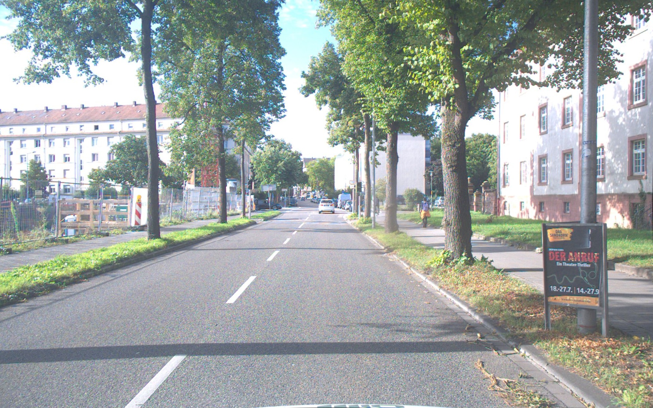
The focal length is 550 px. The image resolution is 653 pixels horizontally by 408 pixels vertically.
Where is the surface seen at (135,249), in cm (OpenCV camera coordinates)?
(-531, 126, 1481)

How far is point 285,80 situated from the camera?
103 ft

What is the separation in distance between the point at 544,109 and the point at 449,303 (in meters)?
33.3

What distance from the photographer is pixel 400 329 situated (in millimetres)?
6612

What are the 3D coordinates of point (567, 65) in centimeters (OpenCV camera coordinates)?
(625, -341, 1455)

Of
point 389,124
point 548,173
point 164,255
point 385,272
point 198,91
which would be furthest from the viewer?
point 548,173

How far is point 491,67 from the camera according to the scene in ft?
36.0

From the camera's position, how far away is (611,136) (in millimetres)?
28864

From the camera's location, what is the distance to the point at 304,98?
37.8 m

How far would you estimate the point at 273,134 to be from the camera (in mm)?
36681

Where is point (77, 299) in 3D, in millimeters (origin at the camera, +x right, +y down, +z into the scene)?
(-4165, 1534, 8987)

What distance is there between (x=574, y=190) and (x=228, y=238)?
2129 cm

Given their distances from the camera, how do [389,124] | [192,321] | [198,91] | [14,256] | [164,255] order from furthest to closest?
[198,91], [389,124], [164,255], [14,256], [192,321]

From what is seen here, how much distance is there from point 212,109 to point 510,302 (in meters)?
22.8

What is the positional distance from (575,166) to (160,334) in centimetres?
3161

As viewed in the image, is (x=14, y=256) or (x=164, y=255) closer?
(x=14, y=256)

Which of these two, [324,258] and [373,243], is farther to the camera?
[373,243]

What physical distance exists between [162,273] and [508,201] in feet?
122

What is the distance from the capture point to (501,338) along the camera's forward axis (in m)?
6.17

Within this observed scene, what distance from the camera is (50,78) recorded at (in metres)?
16.9

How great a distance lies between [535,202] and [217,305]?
35.0 meters

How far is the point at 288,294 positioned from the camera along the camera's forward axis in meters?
8.91

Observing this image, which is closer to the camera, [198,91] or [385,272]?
[385,272]
